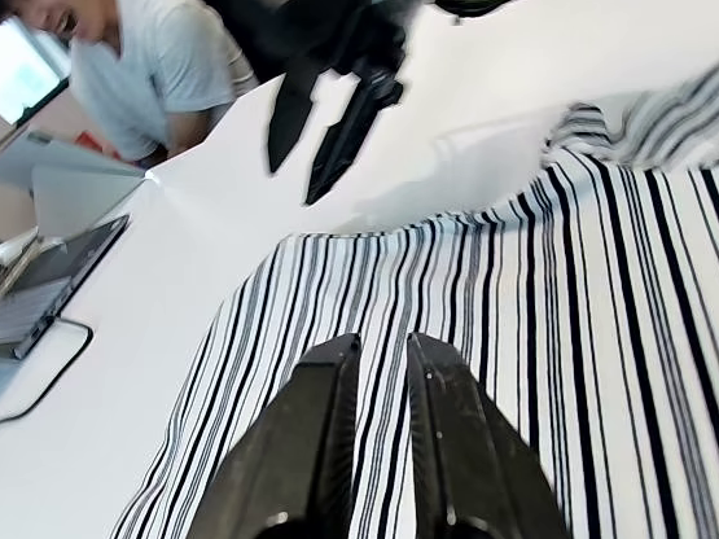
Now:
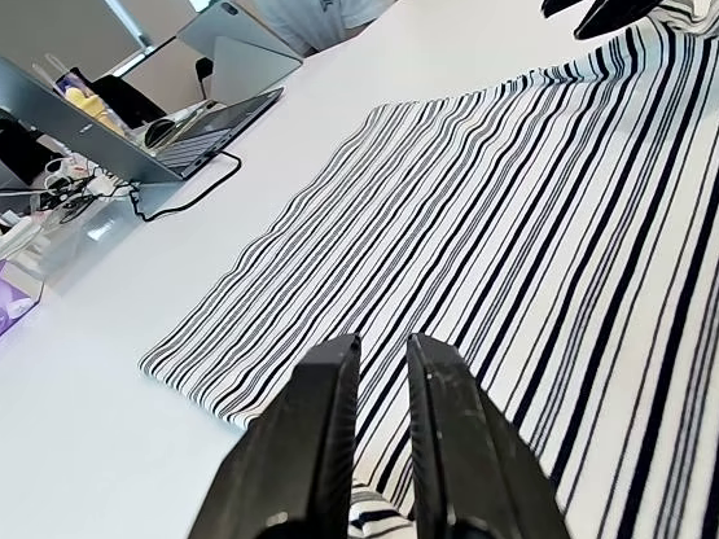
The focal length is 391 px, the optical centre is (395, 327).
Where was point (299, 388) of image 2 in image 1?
on the gripper
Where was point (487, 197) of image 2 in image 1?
hidden
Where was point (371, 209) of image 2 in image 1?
hidden
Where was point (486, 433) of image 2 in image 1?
on the gripper
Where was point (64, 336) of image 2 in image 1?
out of view
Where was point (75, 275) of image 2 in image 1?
out of view
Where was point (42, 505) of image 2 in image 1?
out of view
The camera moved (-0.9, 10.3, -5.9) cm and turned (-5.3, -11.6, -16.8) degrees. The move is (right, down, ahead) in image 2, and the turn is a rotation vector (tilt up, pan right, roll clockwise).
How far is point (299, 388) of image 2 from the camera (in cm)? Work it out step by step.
Same point in image 1: it moves with the camera, so can't triangulate
Depth by eye ≈ 7.2 cm
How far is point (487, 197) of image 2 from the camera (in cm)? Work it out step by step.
Same point in image 1: hidden, so can't triangulate
Depth by eye ≈ 24.8 cm
